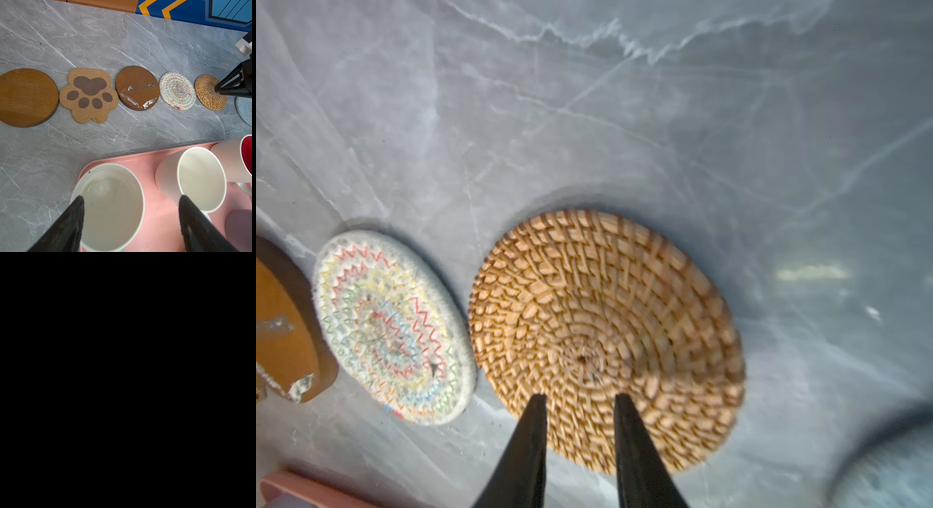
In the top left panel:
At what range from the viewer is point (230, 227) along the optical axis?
27.6 centimetres

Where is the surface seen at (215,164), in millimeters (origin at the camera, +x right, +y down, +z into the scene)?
(139, 56, 214)

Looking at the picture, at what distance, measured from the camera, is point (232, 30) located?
1.757ft

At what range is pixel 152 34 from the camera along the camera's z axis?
16.24 inches

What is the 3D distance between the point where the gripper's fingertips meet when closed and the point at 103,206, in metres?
0.172

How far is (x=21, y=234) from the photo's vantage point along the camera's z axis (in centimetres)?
21.7

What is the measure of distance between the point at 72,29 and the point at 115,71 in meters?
0.146

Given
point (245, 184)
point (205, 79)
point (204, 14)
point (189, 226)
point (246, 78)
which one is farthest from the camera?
point (204, 14)

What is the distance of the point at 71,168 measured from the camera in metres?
0.258

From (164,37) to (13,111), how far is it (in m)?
0.425

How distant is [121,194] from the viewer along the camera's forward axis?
0.225m

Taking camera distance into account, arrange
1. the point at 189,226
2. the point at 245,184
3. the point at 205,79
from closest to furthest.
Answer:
the point at 189,226 < the point at 245,184 < the point at 205,79

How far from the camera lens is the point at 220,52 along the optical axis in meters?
0.470

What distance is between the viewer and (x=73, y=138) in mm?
274

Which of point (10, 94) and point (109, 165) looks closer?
point (109, 165)

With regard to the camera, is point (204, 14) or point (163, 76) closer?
point (163, 76)

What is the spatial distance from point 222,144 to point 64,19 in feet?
1.523

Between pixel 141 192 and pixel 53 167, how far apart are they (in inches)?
6.61

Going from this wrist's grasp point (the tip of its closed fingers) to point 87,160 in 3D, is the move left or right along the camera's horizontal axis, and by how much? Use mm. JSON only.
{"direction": "left", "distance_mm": 74}

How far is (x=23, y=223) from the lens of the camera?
22.1 centimetres

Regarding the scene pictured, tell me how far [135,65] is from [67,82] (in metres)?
0.168

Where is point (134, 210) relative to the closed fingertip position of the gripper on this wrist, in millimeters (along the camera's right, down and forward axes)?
(8, 50, 84)

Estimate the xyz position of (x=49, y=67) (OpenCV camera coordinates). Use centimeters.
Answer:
(-16.1, -11.6, 30.7)

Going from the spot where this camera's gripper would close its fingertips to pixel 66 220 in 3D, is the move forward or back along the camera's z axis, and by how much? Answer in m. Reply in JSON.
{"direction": "back", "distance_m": 0.021}

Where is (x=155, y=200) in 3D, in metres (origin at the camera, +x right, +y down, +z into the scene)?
(0.057, 0.133, 0.272)

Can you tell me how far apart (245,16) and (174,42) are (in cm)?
37.6

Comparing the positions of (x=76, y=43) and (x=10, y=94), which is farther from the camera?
(x=76, y=43)
